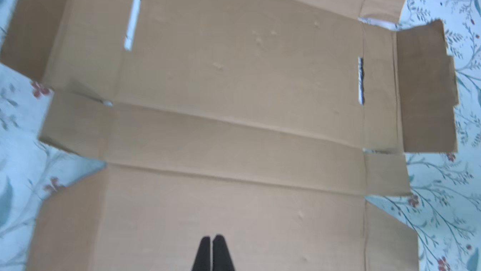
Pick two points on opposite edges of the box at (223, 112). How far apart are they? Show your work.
Physical size: about 40.9 cm
Edge pixels: (47, 112), (453, 113)
Size in pixels = sqrt((453 - 47)^2 + (113 - 112)^2) = 406 px
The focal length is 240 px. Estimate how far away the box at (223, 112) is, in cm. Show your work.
Distance from the camera = focal length * physical size / size in pixels = 240 * 40.9 / 406 = 24.2 cm
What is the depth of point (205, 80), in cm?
24.5
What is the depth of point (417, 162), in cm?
30.1
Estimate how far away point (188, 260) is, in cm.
21.0
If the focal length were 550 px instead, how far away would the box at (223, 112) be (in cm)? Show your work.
Distance from the camera = focal length * physical size / size in pixels = 550 * 40.9 / 406 = 55.4 cm
